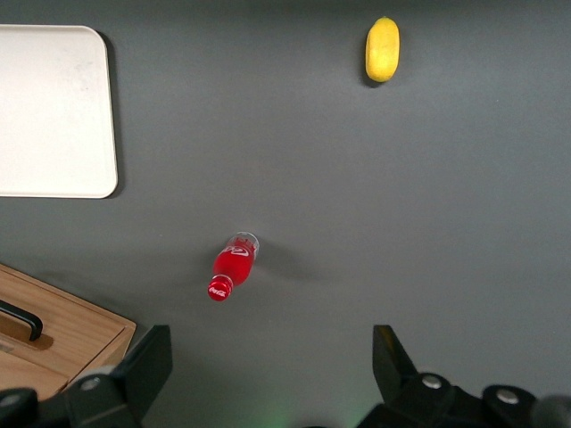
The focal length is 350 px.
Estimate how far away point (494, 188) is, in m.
0.576
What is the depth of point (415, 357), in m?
0.644
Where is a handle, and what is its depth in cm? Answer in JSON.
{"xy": [34, 323], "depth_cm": 50.2}
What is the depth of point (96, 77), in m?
0.550
